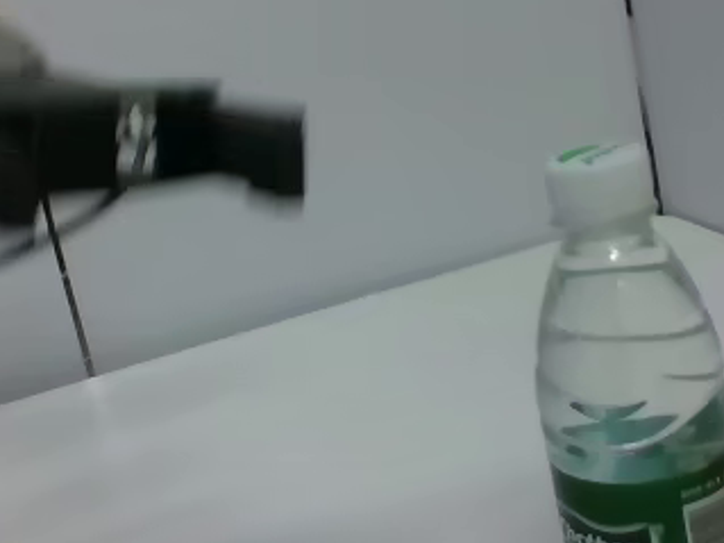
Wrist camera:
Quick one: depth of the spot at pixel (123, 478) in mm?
The spot at pixel (123, 478) sits about 706 millimeters away.

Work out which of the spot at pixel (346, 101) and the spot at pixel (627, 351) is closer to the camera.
Closer: the spot at pixel (627, 351)

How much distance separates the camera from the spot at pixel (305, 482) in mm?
Its depth is about 658 millimeters.

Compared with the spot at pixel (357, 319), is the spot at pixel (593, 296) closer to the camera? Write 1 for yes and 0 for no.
1

